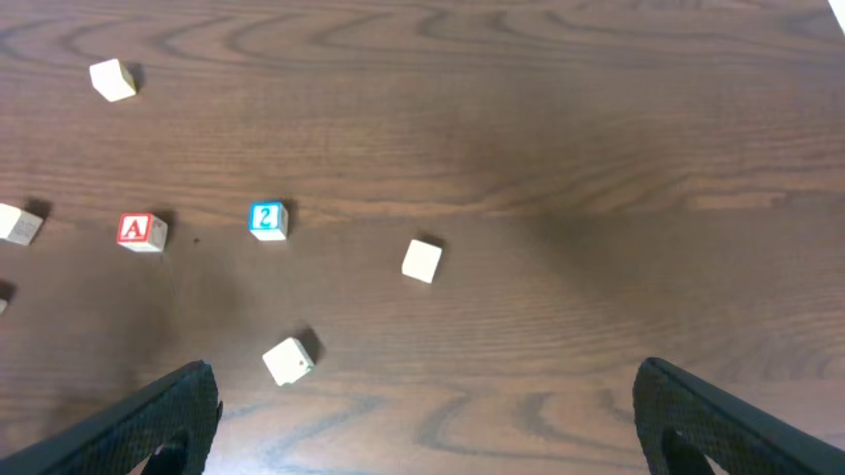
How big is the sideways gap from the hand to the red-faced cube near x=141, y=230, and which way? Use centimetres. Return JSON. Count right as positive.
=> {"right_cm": -27.2}
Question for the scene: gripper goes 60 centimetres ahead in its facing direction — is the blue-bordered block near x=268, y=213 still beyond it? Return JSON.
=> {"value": false}
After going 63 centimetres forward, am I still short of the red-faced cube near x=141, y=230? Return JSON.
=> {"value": false}
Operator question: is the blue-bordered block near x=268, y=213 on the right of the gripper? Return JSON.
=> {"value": false}
